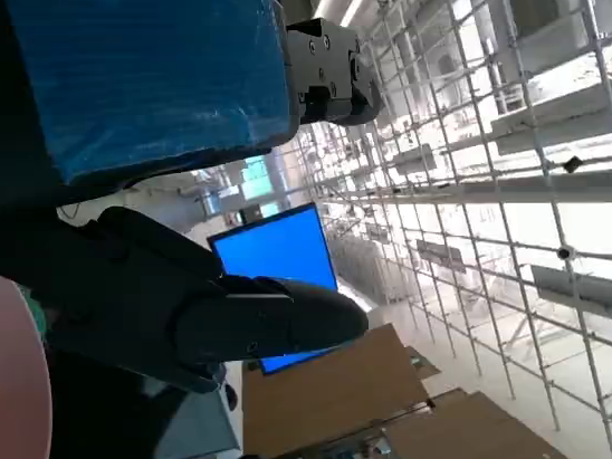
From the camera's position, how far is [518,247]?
3.828 meters

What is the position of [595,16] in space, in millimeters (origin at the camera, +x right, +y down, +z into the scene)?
(1643, -1211, 2471)

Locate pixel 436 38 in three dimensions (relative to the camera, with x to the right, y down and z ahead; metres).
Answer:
(1.177, -1.730, 3.944)

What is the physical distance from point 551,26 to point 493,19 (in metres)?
0.553

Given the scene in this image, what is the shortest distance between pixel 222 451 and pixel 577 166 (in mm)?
2914

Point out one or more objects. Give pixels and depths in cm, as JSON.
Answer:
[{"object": "blue screen", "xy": [280, 249], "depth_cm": 143.1}]

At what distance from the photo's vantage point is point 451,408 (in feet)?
12.345

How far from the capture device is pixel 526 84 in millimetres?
3112

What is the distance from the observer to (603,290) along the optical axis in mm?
3106

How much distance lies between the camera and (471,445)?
10.933ft

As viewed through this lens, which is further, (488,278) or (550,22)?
(488,278)

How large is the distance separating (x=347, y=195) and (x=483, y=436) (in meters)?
3.593

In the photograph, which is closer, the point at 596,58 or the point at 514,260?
the point at 596,58

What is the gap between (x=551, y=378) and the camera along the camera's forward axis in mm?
3795

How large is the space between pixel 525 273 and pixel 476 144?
3.985 feet

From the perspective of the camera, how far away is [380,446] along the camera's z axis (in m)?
3.766

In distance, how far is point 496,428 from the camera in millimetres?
3437

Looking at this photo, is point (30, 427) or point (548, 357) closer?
point (30, 427)
